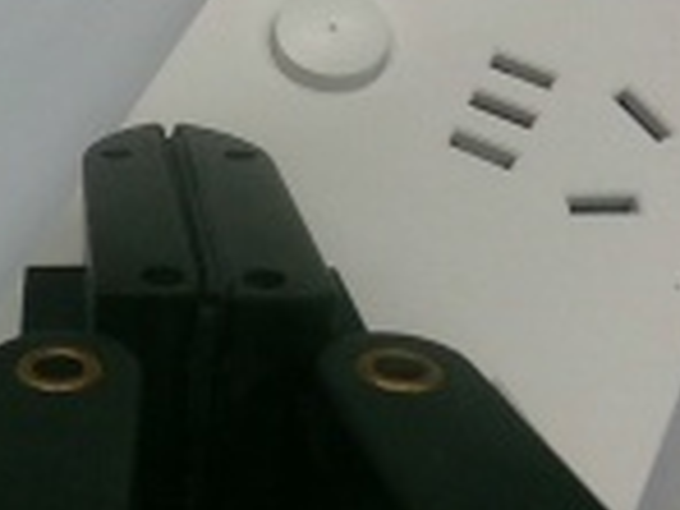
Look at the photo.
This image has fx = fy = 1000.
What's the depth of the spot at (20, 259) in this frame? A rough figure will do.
5 inches

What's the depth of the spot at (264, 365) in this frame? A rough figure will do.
3 inches

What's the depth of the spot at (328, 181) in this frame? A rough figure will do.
5 inches

